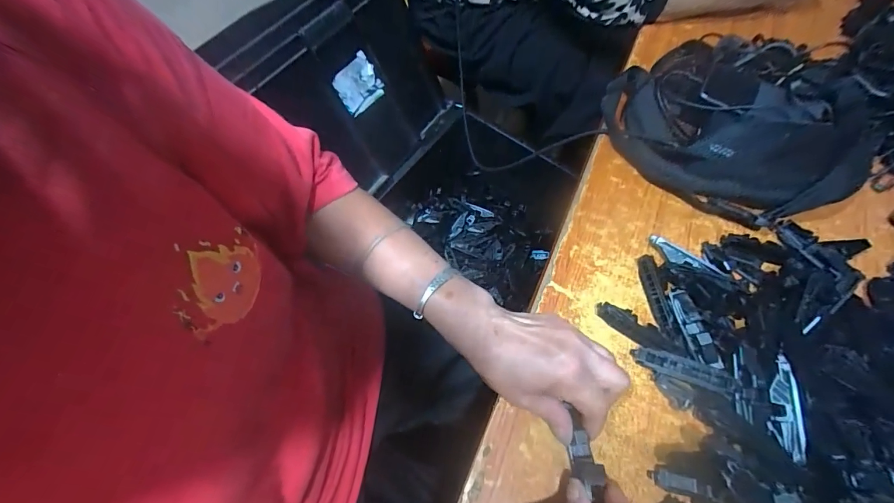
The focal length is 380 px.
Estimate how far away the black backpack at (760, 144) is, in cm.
43.9
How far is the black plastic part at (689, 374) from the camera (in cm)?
34.2
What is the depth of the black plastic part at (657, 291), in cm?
37.8
